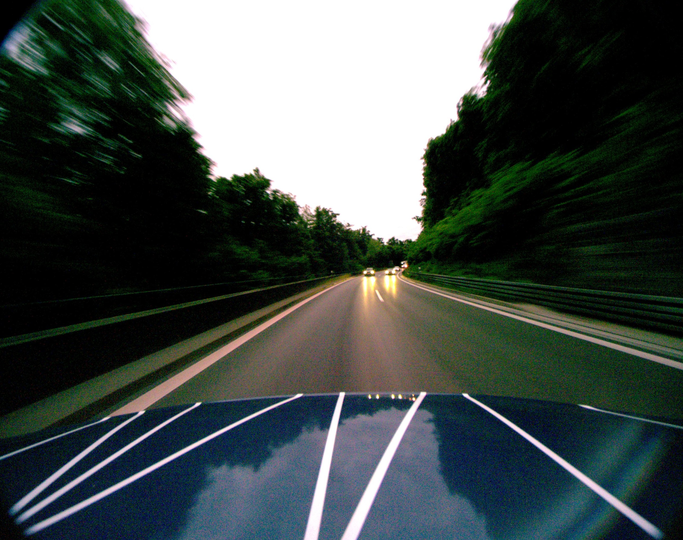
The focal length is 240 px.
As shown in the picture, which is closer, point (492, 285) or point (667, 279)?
point (667, 279)

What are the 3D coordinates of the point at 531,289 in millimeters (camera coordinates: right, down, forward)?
(6717, 598, 8550)

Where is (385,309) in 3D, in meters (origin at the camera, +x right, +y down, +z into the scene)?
(1.76, 1.51, 9.92)

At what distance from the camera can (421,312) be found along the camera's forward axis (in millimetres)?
9069

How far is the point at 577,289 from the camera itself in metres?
6.83

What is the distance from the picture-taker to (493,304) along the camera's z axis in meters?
9.80

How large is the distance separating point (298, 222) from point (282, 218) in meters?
9.85

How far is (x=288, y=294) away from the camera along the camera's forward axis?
12515mm

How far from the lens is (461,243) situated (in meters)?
20.1

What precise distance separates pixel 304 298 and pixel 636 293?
38.3 ft

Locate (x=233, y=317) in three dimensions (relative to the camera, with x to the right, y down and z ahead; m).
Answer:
(-3.20, 1.32, 7.03)

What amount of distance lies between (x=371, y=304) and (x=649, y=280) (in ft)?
26.7

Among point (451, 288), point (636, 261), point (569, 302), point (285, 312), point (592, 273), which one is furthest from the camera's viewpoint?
point (451, 288)

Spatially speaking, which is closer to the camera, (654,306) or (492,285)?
(654,306)

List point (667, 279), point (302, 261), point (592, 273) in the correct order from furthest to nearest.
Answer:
point (302, 261)
point (592, 273)
point (667, 279)

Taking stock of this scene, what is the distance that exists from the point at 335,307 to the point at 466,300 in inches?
261

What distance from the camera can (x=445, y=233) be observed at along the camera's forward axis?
76.0ft

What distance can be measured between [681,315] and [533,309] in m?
3.71

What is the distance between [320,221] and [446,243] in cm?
4181

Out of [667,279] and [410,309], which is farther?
[410,309]

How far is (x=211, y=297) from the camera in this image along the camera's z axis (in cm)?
1479

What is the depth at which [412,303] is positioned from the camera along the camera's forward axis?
37.4 feet

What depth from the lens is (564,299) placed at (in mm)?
7082
